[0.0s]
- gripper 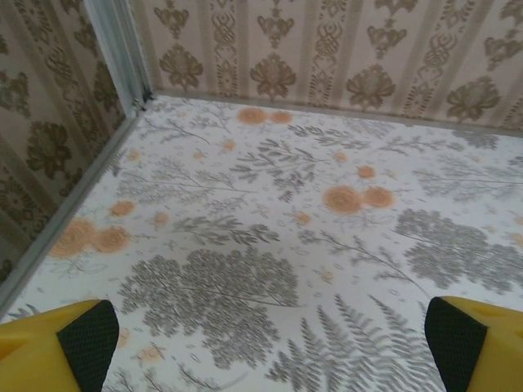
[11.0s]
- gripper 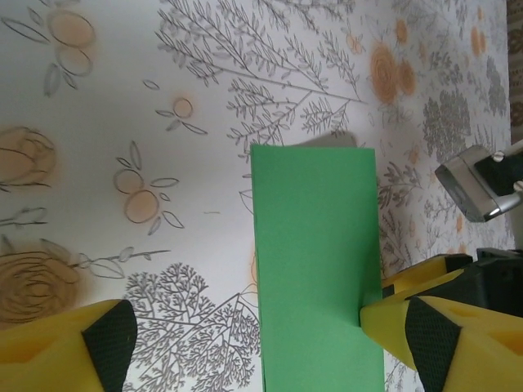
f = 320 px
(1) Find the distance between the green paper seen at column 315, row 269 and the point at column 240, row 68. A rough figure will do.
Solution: 111 millimetres.
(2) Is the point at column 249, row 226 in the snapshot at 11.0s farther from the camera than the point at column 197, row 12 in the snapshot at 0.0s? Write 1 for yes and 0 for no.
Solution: 0
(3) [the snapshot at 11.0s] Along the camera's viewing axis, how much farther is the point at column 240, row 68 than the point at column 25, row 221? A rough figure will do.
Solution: 56 millimetres.
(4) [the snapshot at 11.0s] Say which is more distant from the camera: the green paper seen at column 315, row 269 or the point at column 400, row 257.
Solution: The point at column 400, row 257.
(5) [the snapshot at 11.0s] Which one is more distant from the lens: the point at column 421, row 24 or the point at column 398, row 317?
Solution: The point at column 421, row 24.
